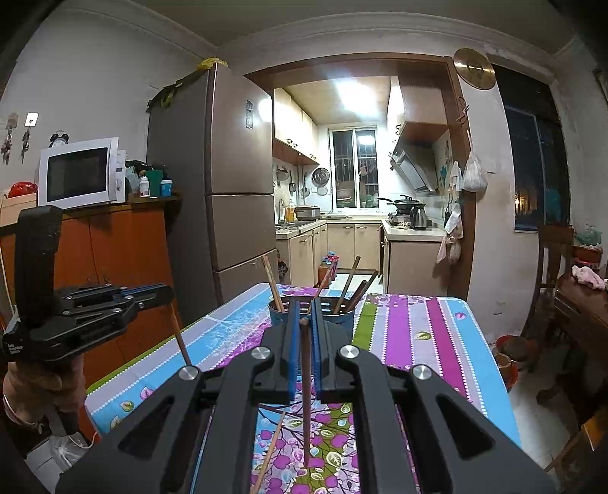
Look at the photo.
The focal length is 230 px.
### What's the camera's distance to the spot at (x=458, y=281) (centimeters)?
Roughly 141.2cm from the viewpoint.

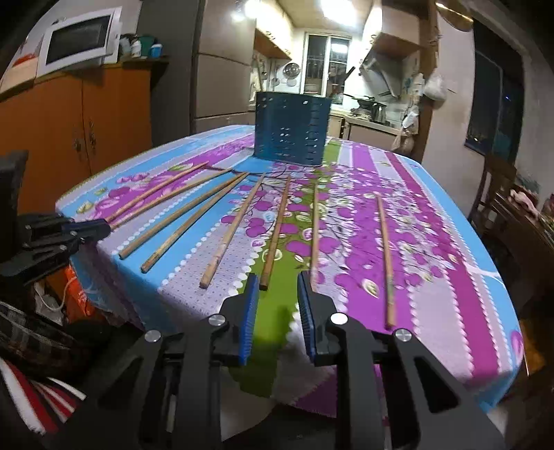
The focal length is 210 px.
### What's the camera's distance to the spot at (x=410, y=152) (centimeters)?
Roughly 132.3cm from the viewpoint.

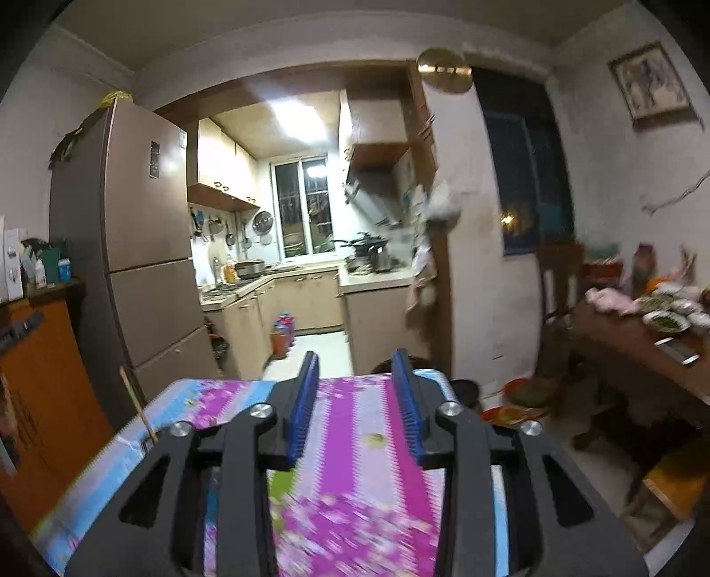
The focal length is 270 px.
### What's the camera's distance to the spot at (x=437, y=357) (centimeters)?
Roughly 166.6cm from the viewpoint.

